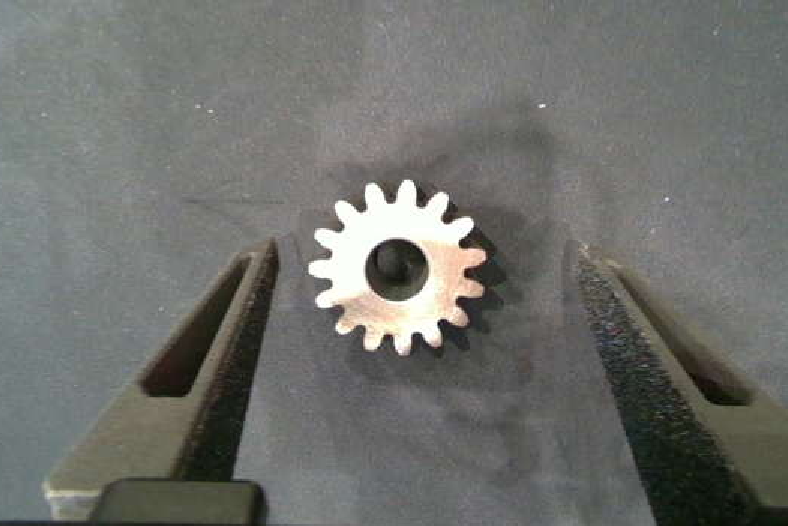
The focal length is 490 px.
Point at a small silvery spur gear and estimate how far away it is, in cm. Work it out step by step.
Location: (394, 299)
Opposite edges: (343, 309), (461, 217)
Span in the image = sqrt((461 - 343)^2 + (309 - 217)^2) = 150 px
Physical span: about 3.4 cm
Depth = focal length * physical span / span in the image = 490 * 3.4 / 150 = 11.1 cm
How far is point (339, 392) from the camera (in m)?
0.15
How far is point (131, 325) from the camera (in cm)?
14.7
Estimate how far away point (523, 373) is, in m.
0.14
